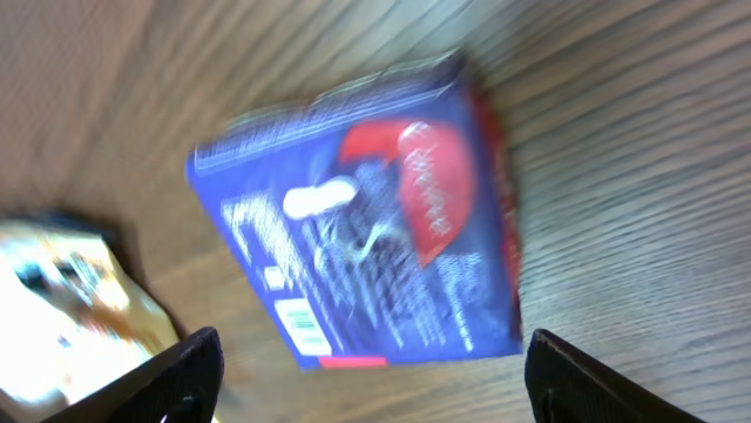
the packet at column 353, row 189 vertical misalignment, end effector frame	Up 2.0 centimeters.
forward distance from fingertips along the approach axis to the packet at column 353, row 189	5.8 centimeters.
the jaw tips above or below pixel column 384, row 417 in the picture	Above.
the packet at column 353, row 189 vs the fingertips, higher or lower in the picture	Higher.
